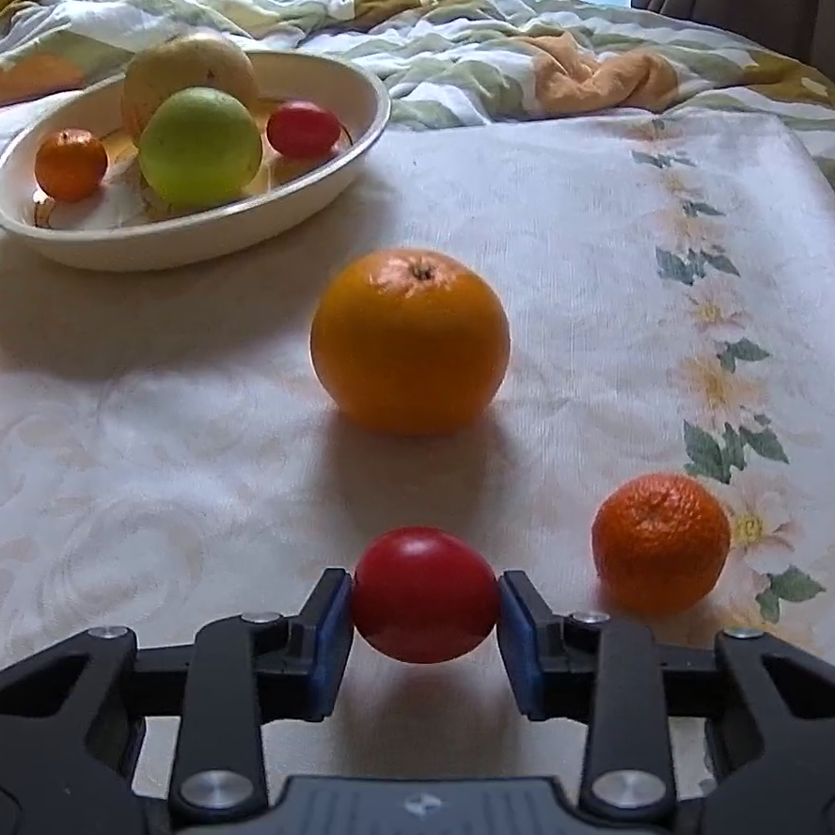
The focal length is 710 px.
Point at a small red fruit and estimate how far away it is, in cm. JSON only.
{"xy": [422, 590], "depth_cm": 12.8}
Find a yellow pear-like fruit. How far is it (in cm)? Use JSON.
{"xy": [198, 60], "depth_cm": 28.8}
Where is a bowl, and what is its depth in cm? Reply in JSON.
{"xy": [354, 94], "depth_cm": 32.4}
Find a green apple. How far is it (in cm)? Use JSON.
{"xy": [203, 145], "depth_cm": 25.9}
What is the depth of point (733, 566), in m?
0.18
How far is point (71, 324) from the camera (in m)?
0.25
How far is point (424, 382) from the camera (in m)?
0.19
